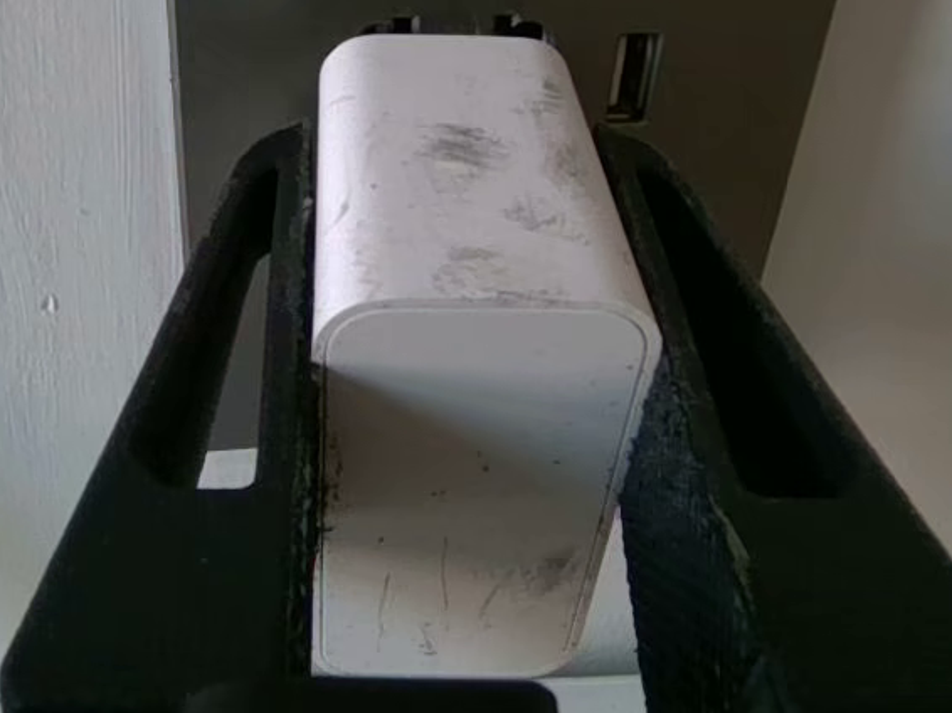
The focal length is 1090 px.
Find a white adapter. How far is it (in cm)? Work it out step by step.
Pixel: (486, 343)
Edges: (313, 354), (658, 354)
Apparent span = 658 - 313 = 345 px
Actual span ≈ 3.0 cm
Distance from the camera = focal length × actual span / apparent span = 1090 × 3.0 / 345 = 9.5 cm
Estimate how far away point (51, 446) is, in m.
0.17
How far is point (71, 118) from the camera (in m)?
0.14
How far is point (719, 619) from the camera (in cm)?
7.6
